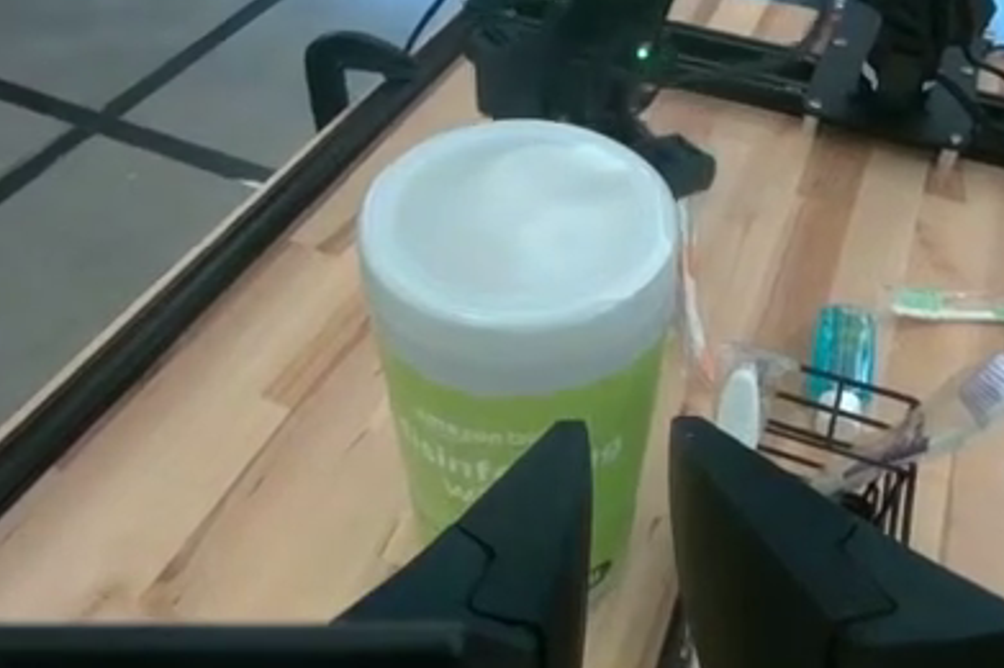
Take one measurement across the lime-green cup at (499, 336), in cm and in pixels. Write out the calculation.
Physical span ~ 9.7 cm
Opposite edges: (367, 307), (658, 371)
Apparent span = sqrt((658 - 367)**2 + (371 - 307)**2) = 298 px
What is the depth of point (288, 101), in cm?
225.2
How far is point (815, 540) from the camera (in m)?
0.071
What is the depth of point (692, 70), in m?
0.708
